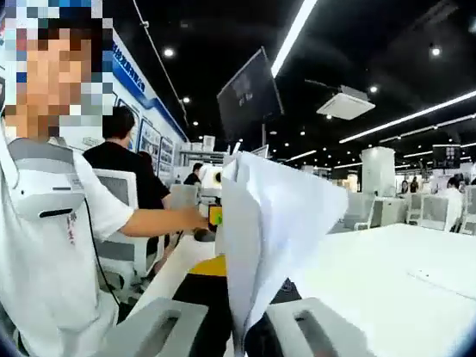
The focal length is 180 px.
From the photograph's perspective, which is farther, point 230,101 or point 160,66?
point 160,66

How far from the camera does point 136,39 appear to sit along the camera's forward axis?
1.611m

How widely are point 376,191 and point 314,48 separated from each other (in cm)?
558.5

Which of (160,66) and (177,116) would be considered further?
(177,116)

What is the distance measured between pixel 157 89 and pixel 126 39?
5.081 ft

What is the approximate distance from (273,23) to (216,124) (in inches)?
156.77

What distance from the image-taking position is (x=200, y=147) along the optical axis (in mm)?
5245

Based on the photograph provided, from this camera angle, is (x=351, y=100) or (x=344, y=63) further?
(x=351, y=100)

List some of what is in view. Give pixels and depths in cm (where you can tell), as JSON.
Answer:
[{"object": "dark monitor", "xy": [249, 95], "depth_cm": 87.2}, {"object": "dark-shirted person", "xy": [124, 159]}, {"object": "white shirt", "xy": [42, 250]}]

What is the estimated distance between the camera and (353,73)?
225.5cm

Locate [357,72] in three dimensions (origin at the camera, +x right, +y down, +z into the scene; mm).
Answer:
(2040, -1796, 2167)

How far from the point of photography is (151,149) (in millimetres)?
3056

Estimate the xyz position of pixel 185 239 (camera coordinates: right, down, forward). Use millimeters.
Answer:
(-182, 214, 587)

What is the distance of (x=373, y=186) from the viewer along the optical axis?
5.342 meters

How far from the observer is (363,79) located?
228.8cm

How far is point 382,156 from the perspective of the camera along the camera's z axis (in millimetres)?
5127

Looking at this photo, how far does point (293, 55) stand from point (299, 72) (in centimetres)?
43.9

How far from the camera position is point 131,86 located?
1924 mm
